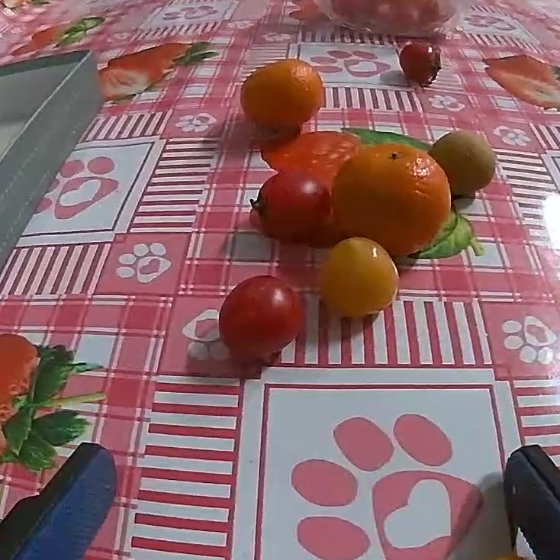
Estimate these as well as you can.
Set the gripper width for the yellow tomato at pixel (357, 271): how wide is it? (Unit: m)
0.022m
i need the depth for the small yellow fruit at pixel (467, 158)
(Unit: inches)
6.5in
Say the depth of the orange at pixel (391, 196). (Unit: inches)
5.4in
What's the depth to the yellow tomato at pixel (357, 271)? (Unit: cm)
13.1cm
